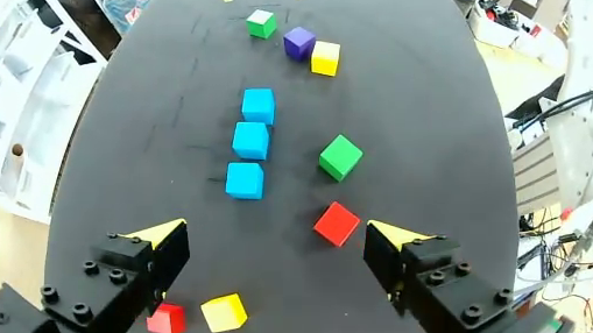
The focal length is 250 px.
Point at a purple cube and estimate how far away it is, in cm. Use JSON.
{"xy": [299, 41], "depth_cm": 29.6}
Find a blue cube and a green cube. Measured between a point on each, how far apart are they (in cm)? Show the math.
Blue cube: at (245, 181), depth ≈ 22.7 cm
Green cube: at (338, 158), depth ≈ 22.6 cm
Difference across the image ≈ 9.0 cm
Depth difference = 22.7 − 22.6 = 0.1 cm
Straight-line distance = √(difference across the image² + depth difference²) = √(9.0² + 0.1²) = 9.0 cm
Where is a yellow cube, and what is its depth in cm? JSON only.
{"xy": [224, 312], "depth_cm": 17.4}
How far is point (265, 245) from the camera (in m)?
0.23
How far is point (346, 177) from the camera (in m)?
0.25
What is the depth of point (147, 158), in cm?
28.6
